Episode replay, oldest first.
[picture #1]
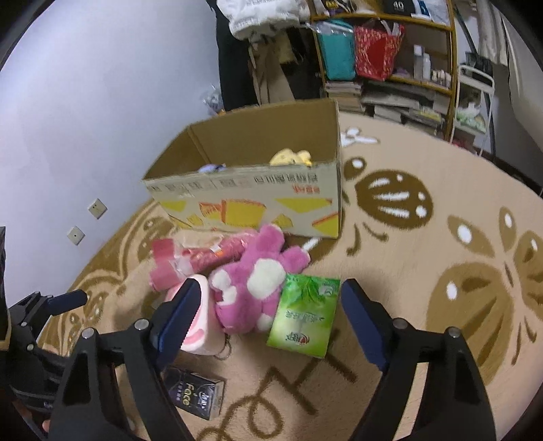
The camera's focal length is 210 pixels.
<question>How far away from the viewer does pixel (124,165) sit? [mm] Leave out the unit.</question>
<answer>885</answer>
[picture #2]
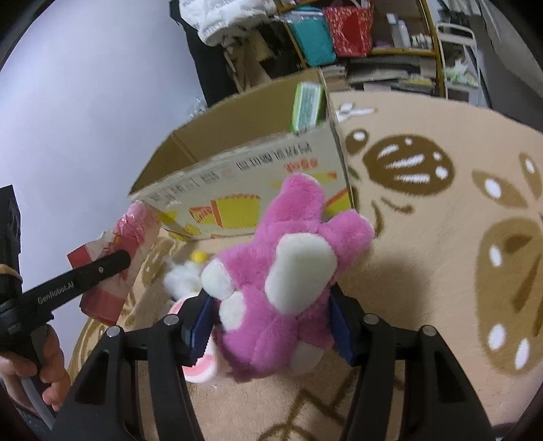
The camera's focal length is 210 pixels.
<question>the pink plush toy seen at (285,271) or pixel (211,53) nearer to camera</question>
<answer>pink plush toy seen at (285,271)</answer>
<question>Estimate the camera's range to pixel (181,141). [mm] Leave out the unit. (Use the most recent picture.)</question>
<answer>296</answer>
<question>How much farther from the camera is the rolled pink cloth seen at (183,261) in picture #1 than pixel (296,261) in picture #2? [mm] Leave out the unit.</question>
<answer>102</answer>
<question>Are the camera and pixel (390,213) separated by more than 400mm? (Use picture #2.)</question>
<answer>no</answer>
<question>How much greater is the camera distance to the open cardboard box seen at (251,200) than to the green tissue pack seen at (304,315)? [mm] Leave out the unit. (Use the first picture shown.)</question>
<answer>46</answer>
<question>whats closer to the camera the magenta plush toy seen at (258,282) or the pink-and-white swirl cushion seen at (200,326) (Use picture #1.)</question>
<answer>pink-and-white swirl cushion</answer>
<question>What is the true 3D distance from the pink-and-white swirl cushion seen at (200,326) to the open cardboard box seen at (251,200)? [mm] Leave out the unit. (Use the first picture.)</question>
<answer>134</answer>
